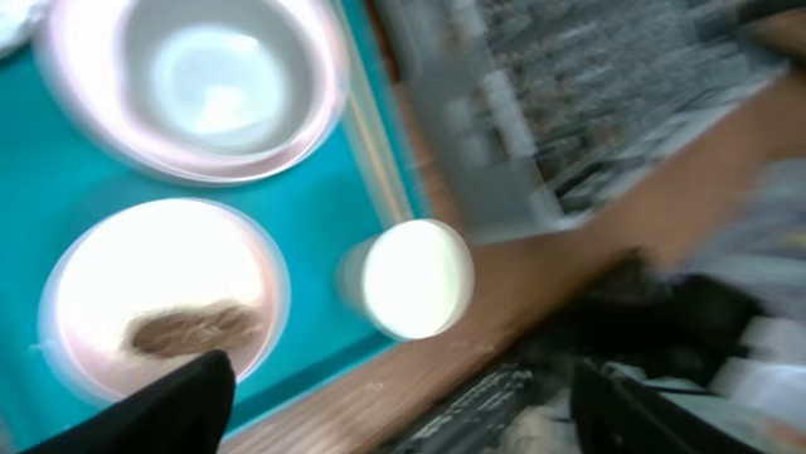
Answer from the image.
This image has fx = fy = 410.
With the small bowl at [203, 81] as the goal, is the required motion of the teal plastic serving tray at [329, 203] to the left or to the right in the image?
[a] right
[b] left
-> b
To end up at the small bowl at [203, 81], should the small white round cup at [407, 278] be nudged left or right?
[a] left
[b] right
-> a
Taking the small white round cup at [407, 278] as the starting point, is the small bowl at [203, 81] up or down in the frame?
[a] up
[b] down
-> a
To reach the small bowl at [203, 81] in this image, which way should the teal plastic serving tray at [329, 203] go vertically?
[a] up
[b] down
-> a
